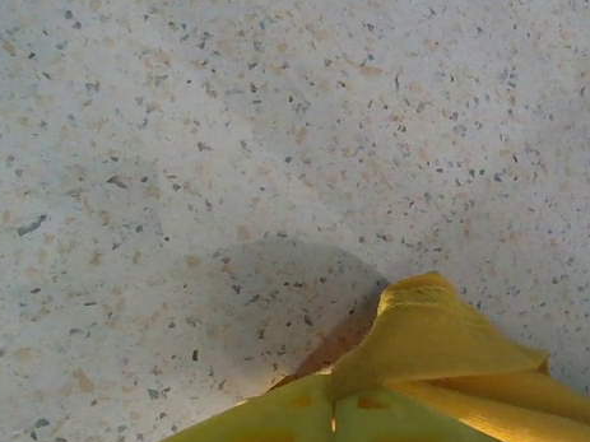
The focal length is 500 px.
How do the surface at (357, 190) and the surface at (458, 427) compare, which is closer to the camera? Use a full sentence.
From the camera's viewpoint, the closer of the surface at (357, 190) and the surface at (458, 427) is the surface at (458, 427).

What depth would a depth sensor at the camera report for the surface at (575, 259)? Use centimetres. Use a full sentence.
Seen from the camera, the surface at (575, 259) lies at a depth of 20.3 centimetres.

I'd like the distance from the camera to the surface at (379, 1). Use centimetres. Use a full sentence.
The camera sees the surface at (379, 1) at a depth of 16.5 centimetres.

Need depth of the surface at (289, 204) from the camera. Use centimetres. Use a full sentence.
The surface at (289, 204) appears at a camera distance of 15.9 centimetres.

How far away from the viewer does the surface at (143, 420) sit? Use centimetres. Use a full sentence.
The camera is separated from the surface at (143, 420) by 14.7 centimetres.

